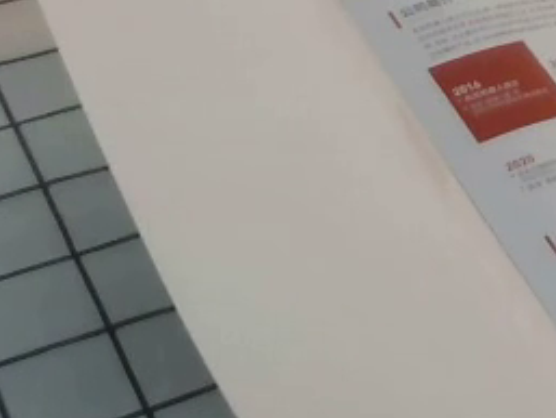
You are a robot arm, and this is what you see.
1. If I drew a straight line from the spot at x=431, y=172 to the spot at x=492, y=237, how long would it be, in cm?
Approximately 4 cm.
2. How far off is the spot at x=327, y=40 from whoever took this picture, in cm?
The depth is 57 cm.
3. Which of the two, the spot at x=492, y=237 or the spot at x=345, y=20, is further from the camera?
The more distant is the spot at x=345, y=20.
